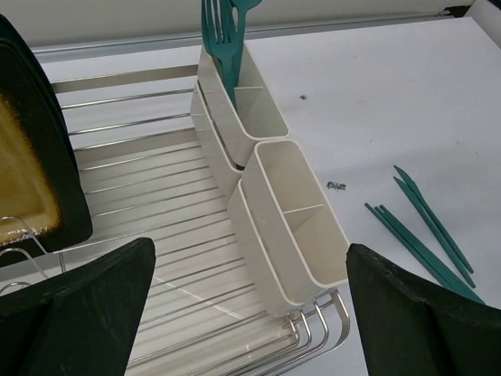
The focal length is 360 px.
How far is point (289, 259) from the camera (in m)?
0.26
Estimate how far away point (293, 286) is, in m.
0.27
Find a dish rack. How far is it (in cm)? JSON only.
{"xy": [210, 343], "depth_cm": 36.0}
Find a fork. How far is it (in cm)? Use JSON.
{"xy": [220, 32], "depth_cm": 28.3}
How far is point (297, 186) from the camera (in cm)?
30.4
